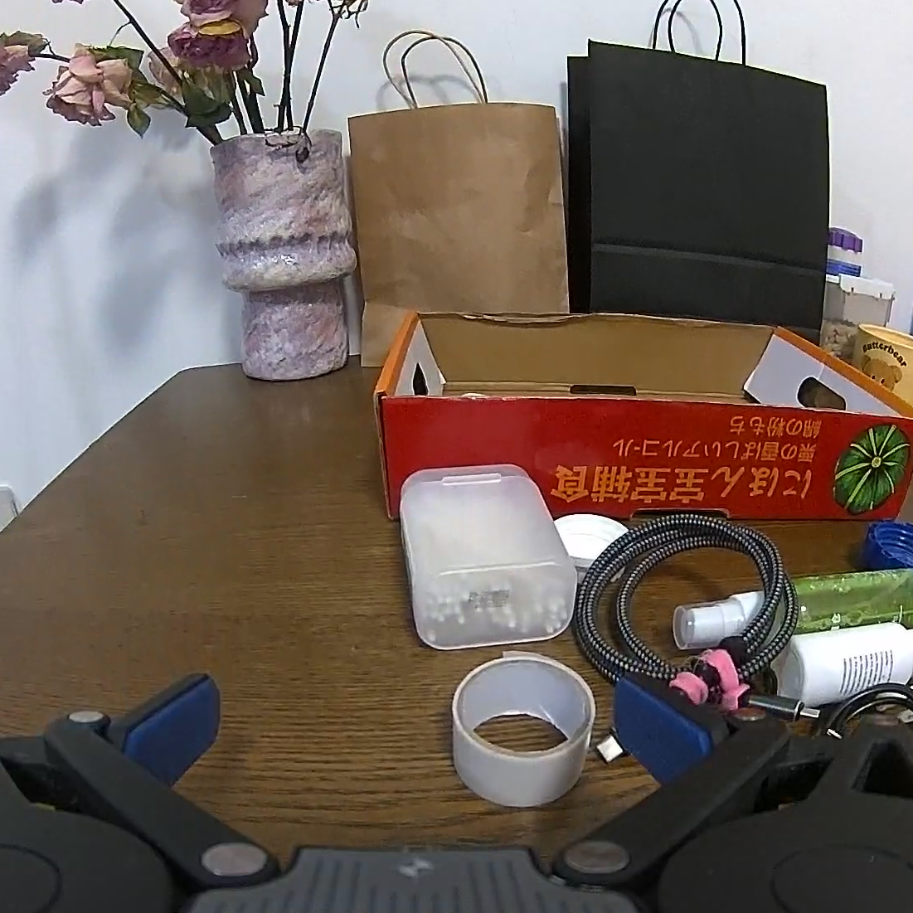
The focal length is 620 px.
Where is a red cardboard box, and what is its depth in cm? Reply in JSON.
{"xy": [626, 415], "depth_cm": 29.6}
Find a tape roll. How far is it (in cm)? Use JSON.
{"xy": [515, 685], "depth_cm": 20.7}
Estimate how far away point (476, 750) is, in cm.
17.6
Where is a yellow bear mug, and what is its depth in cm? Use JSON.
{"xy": [902, 363], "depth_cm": 45.2}
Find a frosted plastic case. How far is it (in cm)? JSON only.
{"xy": [492, 573], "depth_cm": 23.7}
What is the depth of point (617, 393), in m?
0.521
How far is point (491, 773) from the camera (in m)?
0.177
